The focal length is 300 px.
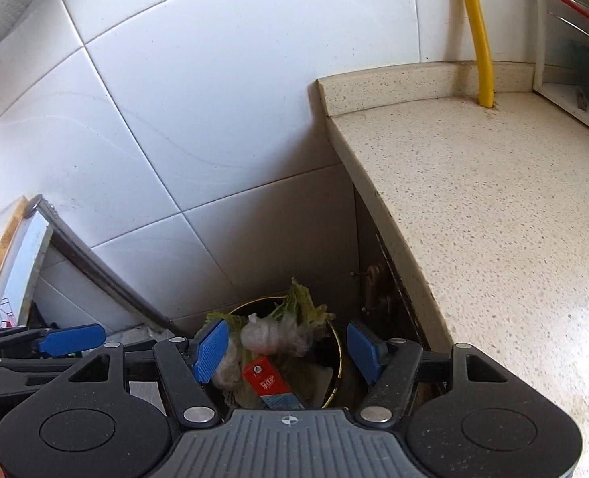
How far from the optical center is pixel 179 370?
7.2 centimetres

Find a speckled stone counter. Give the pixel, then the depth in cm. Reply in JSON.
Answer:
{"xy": [491, 210], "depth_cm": 17.6}

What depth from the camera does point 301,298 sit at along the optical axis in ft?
1.404

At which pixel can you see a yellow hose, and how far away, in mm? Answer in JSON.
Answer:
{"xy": [481, 46], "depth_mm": 225}

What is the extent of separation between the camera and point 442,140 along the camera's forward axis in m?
0.236

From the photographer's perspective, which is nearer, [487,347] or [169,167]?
[487,347]

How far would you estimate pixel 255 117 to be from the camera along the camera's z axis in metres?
0.301

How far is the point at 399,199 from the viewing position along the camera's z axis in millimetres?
201

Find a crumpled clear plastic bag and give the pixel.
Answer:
(274, 337)

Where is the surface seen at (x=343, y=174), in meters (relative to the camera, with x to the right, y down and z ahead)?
(0.062, -0.082, 0.369)

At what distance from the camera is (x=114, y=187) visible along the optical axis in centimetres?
31.9

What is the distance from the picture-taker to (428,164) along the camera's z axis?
0.219 metres

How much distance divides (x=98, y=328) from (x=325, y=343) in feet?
1.116

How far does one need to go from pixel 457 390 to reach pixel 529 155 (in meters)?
0.254

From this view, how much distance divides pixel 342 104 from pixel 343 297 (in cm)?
37.5

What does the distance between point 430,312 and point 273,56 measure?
0.261m

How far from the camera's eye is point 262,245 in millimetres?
443

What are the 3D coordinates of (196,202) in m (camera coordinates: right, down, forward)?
(-0.124, -0.048, 0.367)

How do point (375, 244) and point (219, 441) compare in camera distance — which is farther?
point (375, 244)

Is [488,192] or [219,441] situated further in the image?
[488,192]
